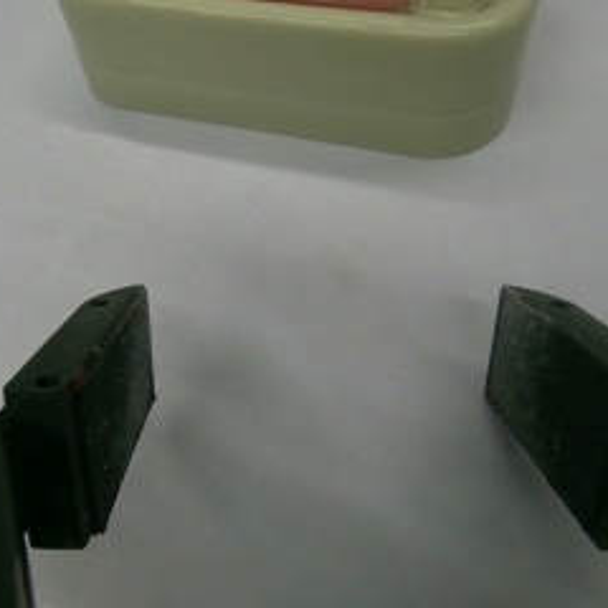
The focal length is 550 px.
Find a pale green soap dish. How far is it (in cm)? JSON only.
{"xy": [378, 82], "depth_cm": 12.4}
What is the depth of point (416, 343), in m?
0.114
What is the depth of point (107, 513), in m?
0.074
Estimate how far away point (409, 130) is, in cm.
13.2
